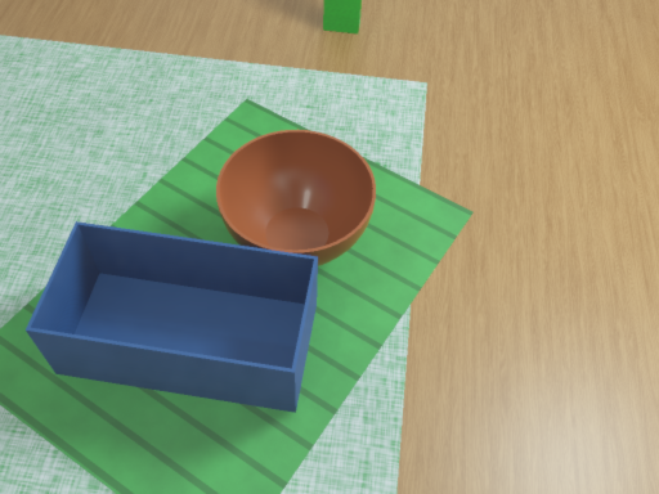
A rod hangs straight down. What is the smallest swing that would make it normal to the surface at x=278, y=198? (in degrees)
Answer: 41 deg
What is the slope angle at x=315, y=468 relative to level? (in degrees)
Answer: 0 deg
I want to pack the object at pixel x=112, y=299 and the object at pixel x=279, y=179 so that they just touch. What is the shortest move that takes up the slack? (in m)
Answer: 0.005 m
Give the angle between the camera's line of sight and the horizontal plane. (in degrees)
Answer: 55 deg
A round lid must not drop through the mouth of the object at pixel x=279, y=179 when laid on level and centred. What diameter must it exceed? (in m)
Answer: 0.166 m
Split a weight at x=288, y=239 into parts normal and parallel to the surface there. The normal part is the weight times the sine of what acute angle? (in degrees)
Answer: 90 deg
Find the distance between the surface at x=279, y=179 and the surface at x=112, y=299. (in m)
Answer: 0.236 m
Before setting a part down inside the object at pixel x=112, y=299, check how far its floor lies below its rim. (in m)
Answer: 0.091 m
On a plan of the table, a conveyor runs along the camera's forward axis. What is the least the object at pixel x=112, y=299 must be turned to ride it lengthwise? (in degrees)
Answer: 84 deg
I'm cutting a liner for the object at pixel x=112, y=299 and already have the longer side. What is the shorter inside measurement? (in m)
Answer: 0.120 m
